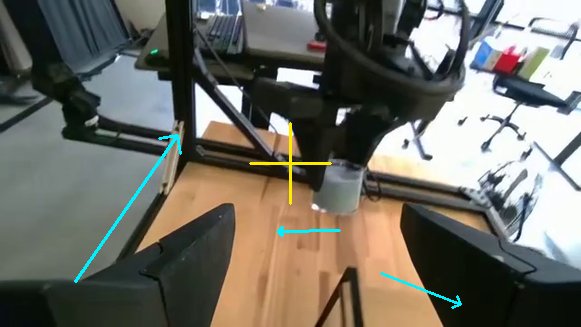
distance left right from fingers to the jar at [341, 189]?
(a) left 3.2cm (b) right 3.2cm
b
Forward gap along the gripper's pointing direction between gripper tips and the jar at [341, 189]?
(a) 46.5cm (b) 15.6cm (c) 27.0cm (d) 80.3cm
b
